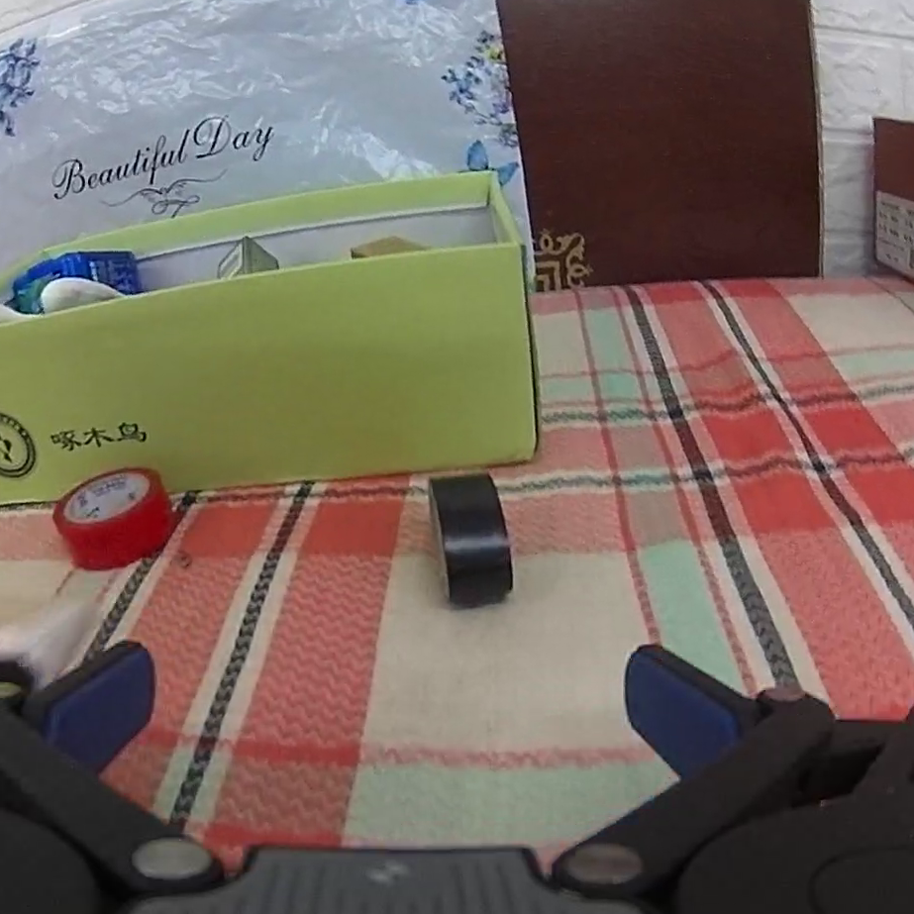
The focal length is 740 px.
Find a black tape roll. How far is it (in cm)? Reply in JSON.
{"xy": [472, 541], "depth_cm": 20.7}
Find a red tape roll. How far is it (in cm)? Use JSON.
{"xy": [111, 516], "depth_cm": 25.6}
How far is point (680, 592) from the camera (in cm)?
20.5
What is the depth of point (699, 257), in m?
0.441
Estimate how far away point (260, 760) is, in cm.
17.4
